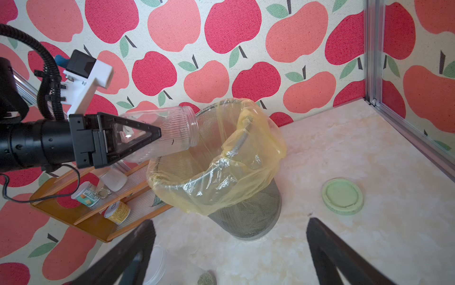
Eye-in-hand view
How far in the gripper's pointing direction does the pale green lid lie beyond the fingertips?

Around 21.3 cm forward.

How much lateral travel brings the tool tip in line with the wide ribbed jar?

My estimate is 8.6 cm left.

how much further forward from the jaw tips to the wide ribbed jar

The wide ribbed jar: 17.5 cm.

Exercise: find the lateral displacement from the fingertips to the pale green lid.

26.4 cm right.

